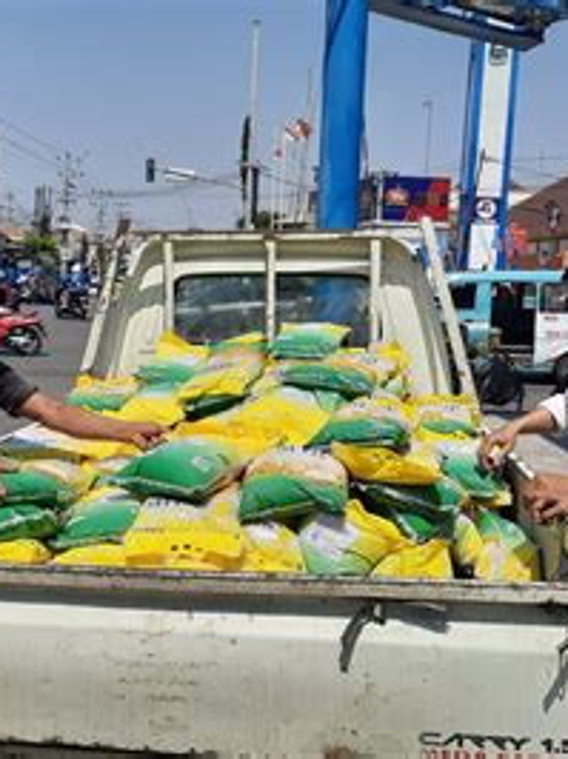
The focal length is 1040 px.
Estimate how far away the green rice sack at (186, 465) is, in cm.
289.6
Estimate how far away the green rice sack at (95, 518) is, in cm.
280.1
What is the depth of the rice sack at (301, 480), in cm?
271.1
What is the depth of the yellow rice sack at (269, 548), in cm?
260.0
